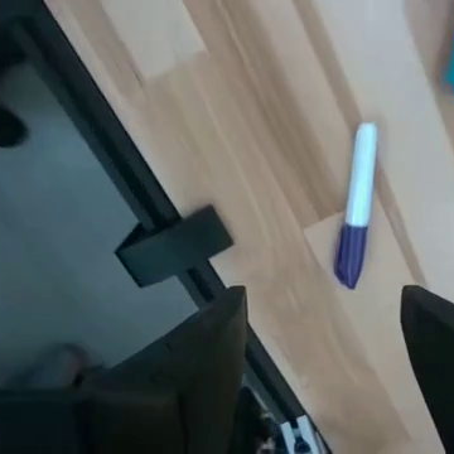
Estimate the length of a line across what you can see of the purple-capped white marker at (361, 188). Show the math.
Actual size ≈ 8.6 cm
Endpoints: (345, 285), (372, 122)
Size in the image = √((372 − 345)² + (285 − 122)²) = 165 px
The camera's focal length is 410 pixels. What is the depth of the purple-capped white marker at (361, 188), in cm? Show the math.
Distance from the camera = focal length × actual size ÷ size in the image = 410 × 8.6 ÷ 165 = 21.4 cm
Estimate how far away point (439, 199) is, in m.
0.216
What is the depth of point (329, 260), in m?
0.228
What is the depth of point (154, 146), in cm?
20.4
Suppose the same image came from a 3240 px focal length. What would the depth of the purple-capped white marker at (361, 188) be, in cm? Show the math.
Distance from the camera = focal length × actual size ÷ size in the image = 3240 × 8.6 ÷ 165 = 168.9 cm
